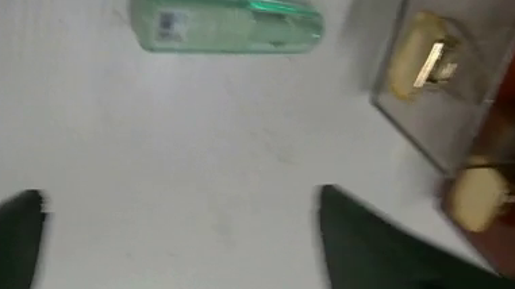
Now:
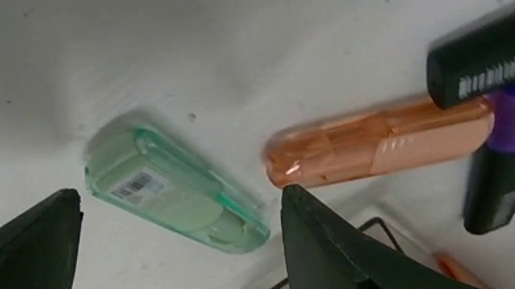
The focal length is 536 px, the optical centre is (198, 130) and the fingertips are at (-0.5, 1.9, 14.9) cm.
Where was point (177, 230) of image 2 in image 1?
[237, 51]
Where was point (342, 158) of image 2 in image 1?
out of view
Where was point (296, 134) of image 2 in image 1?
out of view
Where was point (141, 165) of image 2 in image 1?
[157, 7]
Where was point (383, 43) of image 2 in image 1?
out of view
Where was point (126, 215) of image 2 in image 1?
[187, 57]
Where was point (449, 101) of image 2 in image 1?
out of view
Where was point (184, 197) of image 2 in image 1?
[211, 17]
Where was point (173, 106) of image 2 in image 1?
out of view
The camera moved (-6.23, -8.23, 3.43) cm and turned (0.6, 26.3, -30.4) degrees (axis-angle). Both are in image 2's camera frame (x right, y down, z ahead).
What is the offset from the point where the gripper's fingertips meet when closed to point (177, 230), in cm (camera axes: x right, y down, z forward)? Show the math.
Same point in image 1: (237, 51)
Lens distortion: small
Corrected for the turn = (237, 51) rotated by (-0.6, -26.3, 30.4) degrees = (30, 17)
Parallax in y = 17 - 230 = -213 px
Pixels from centre = 17 - 130 = -113 px
Depth = (focal length · move down - pixels from centre · move ahead) / parallax = (536 · (-8.23) - (-113) · 3.43) / (-213) = (-4411.28 - (-387.59)) / (-213) = -4023.69 / (-213) = 18.9 cm
Right of the camera = (x - centre x) · depth / focal length = (177 - 198) · 18.9 / 536 = -0.7 cm
Down from the camera = (y - centre y) · depth / focal length = (230 - 130) · 18.9 / 536 = 3.5 cm
From the fingertips = (right, down, depth) - fingertips = (-0.7, 3.5, 18.9) - (-0.5, 1.9, 14.9) = (-0.2, 1.6, 4.0) cm
Between the fingers? no
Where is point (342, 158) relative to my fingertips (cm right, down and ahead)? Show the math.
Same point in image 1: out of view, so can't triangulate
Estimated depth ≈ 18.6 cm
Right of the camera = (x - centre x) · depth / focal length = (342 - 198) · 18.6 / 536 = 5.0 cm
Down from the camera = (y - centre y) · depth / focal length = (158 - 130) · 18.6 / 536 = 1.0 cm
From the fingertips = (right, down, depth) - fingertips = (5.0, 1.0, 18.6) - (-0.5, 1.9, 14.9) = (5.5, -0.9, 3.7) cm
Between the fingers? no
